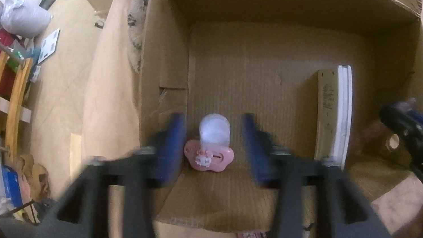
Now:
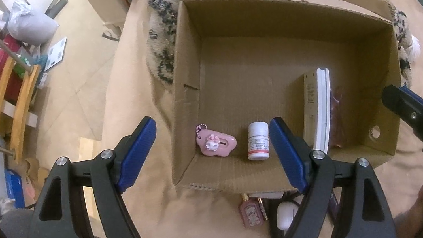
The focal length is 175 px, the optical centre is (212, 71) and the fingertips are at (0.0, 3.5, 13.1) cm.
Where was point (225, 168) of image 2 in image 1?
[219, 191]
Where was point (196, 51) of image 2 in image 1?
[182, 39]
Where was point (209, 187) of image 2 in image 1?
[196, 222]
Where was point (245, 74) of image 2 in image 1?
[247, 70]
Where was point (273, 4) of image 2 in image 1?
out of view
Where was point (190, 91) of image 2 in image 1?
[173, 93]
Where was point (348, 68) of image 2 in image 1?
[366, 67]
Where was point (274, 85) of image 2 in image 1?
[283, 85]
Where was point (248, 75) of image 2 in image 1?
[250, 71]
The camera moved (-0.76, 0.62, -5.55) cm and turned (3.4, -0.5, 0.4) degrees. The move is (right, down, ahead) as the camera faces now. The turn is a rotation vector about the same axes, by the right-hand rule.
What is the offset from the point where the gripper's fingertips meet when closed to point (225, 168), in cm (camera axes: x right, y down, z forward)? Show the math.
In image 1: (219, 191)
Lens distortion: too large to triangulate
Estimated depth ~ 18.6 cm
Right of the camera ~ 1.6 cm
Down from the camera ~ 11.6 cm
Offset = (right, down, depth) - fingertips = (1.6, 11.6, 18.6) - (0.0, 3.5, 13.1) = (1.6, 8.1, 5.5) cm
Between the fingers? no
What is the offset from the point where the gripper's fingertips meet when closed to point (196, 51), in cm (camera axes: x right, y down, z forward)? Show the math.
In image 1: (182, 39)
Lens distortion: small
Corrected for the turn = (182, 39) rotated by (-3.4, 0.5, -0.4) degrees = (184, 50)
Shift in x = 184 - 196 = -12 px
Pixels from centre = 184 - 212 = -28 px
Depth = (focal length * move right - pixels from centre * move ahead) / shift = (175 * (-0.76) - (-28) * (-5.55)) / (-12) = (-133 - 155.4) / (-12) = -288.4 / (-12) = 24.0 cm
Right of the camera = (x - centre x) * depth / focal length = (196 - 212) * 24.0 / 175 = -2.2 cm
Down from the camera = (y - centre y) * depth / focal length = (51 - 71) * 24.0 / 175 = -2.7 cm
Offset = (right, down, depth) - fingertips = (-2.2, -2.7, 24.0) - (0.0, 3.5, 13.1) = (-2.2, -6.2, 10.9) cm
Between the fingers? no
